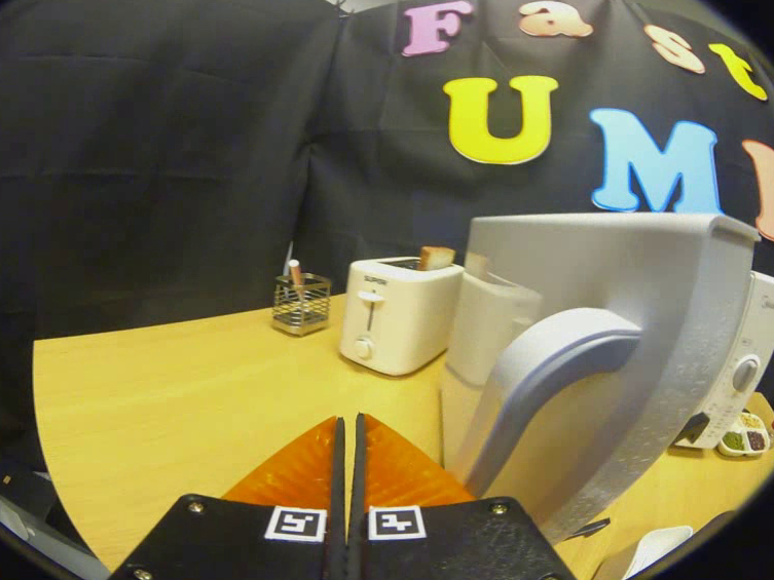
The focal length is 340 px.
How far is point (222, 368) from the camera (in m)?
0.443
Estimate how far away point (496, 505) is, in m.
0.065
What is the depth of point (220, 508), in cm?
6.4
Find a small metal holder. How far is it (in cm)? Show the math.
Position in the image: (299, 301)
Edges: (274, 302), (328, 306)
Span in the image = √((328 − 274)² + (306 − 302)²) = 54 px
Actual span ≈ 10.1 cm
Distance = focal length × actual span ÷ span in the image = 340 × 10.1 ÷ 54 = 63.6 cm
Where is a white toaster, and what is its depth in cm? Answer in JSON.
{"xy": [400, 306], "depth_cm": 39.5}
